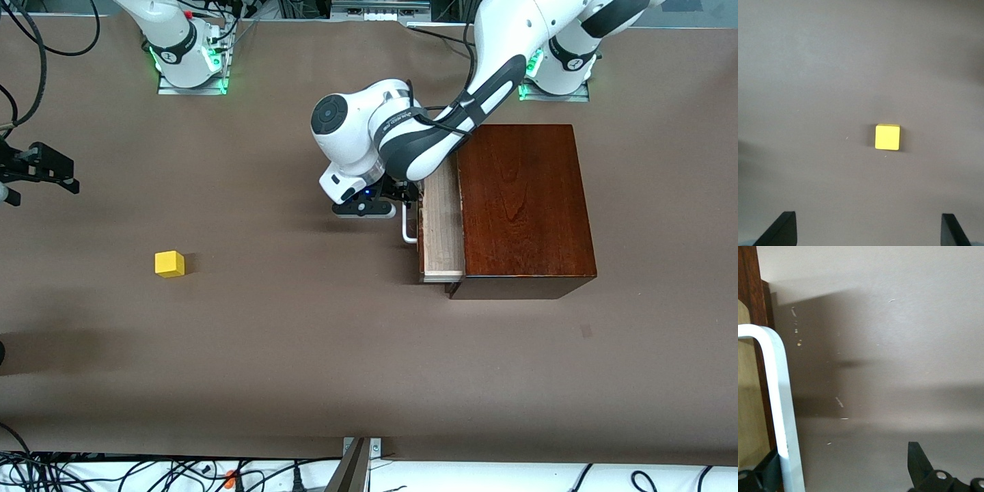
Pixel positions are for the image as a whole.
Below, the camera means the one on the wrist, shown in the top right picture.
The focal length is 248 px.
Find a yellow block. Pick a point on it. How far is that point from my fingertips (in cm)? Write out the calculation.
Where the fingertips would meet: at (871, 219), depth ≈ 16.4 cm
Yellow block: at (887, 137), depth ≈ 52.0 cm
Forward = object depth − fingertip depth = 52.0 − 16.4 = 35.6 cm
Right of the fingertips ≈ 1.1 cm
Down from the fingertips ≈ -4.4 cm
Total distance = √(forward² + right² + down²) = √(35.6² + 1.1² + (-4.4)²) = 35.9 cm
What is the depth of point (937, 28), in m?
0.535
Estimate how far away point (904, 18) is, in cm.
53.7
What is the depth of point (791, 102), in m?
0.573
